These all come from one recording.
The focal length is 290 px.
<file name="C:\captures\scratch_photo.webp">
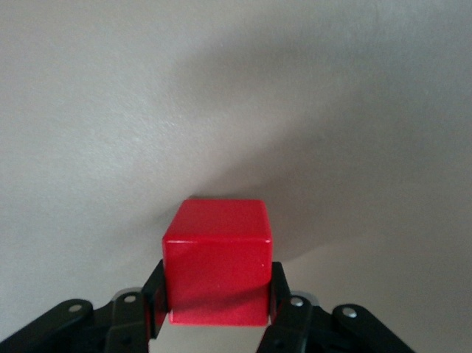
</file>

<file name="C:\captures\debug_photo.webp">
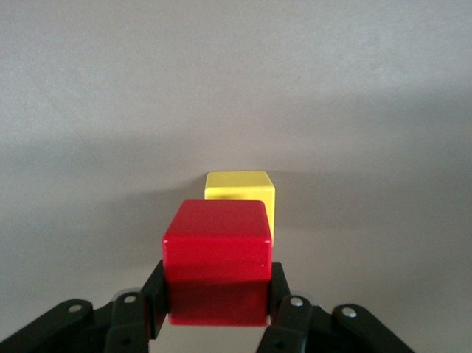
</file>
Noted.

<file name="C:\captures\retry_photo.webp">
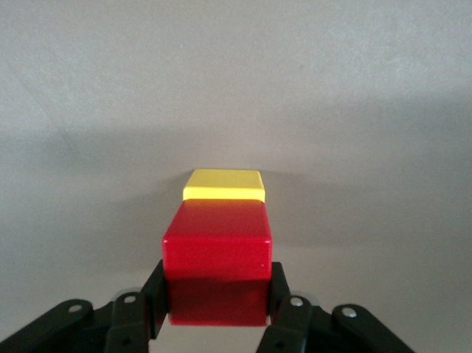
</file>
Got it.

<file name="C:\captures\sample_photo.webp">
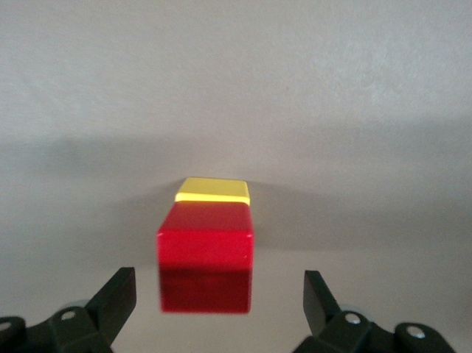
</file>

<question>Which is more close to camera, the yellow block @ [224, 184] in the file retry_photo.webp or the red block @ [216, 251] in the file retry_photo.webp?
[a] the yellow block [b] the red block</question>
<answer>b</answer>
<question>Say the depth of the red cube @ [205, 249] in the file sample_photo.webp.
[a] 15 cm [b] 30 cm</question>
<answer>a</answer>
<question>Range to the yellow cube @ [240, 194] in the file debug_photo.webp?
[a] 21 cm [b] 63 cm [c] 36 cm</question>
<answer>a</answer>
